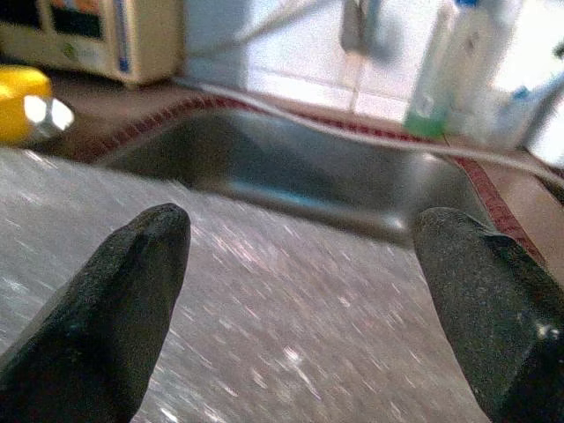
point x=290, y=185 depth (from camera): 0.564 meters.
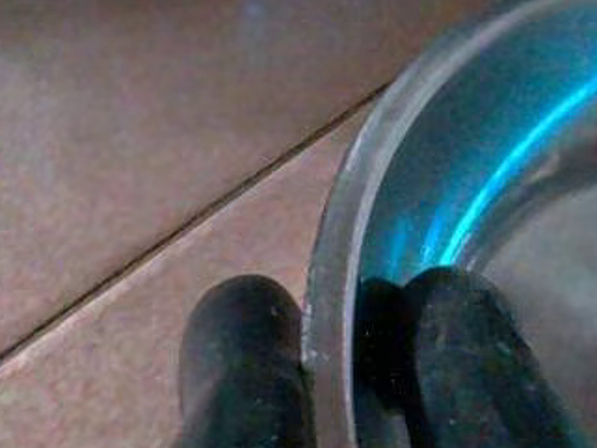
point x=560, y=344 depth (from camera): 0.128 meters.
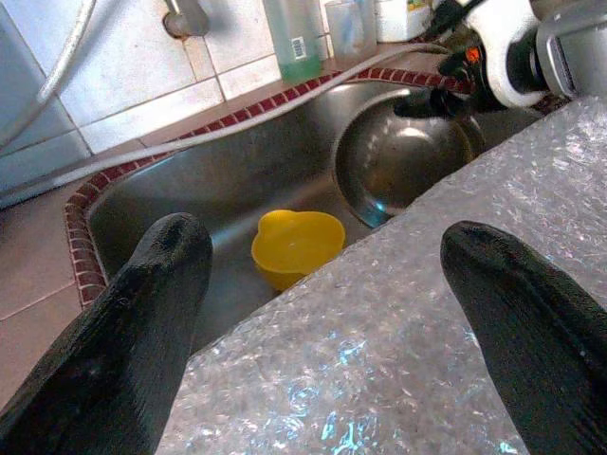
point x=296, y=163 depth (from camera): 0.531 meters.
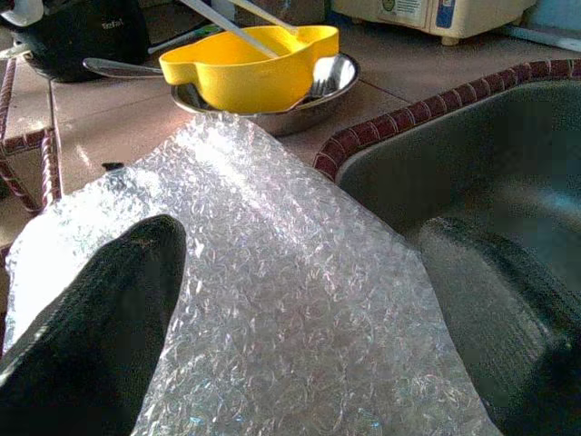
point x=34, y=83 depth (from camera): 0.484 meters.
